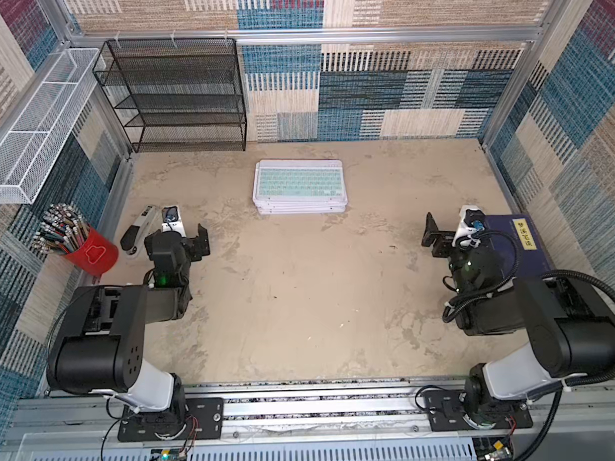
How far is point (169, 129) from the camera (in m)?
1.214
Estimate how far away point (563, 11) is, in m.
0.904
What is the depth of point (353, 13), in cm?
93.7
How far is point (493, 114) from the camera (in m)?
1.188
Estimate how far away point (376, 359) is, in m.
0.823
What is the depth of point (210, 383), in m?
0.814
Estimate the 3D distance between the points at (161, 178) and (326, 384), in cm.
73.2
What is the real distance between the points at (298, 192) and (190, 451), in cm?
63.0
